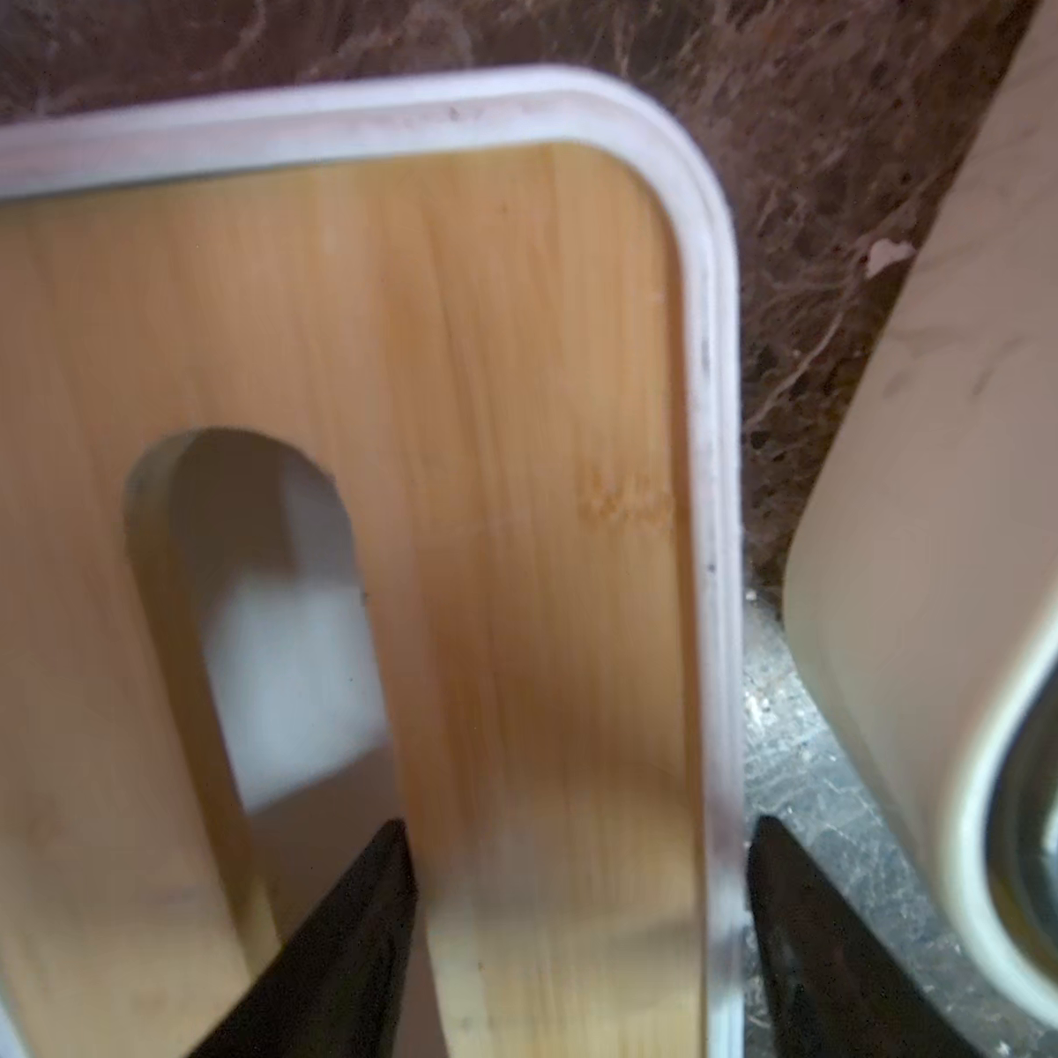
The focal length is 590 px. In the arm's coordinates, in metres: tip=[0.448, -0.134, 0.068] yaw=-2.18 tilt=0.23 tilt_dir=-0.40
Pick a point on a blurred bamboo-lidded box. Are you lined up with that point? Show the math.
Blurred bamboo-lidded box: pixel (479, 366)
Where the gripper would land: (576, 849)
Gap right in the image ≈ -0.010 m
Gap up in the image ≈ 0.071 m
Image right, in the arm's axes = (cos(yaw), sin(yaw)) = (cos(-2.18), sin(-2.18)) = (-0.572, -0.820)
Image up, in the arm's axes = (-sin(yaw), cos(yaw)) = (0.820, -0.572)
Move = gap right × image right + gap up × image up = -0.010 × (-0.572, -0.820) + 0.071 × (0.820, -0.572) = (0.064, -0.032) m
Target = tip + move = (0.448, -0.134) + (0.064, -0.032) = (0.512, -0.166) m
Length of the move = √(0.064² + (-0.032)²) = 0.072 m
Lined up (within 0.02 m)? 0.072 ≥ 0.02, so no
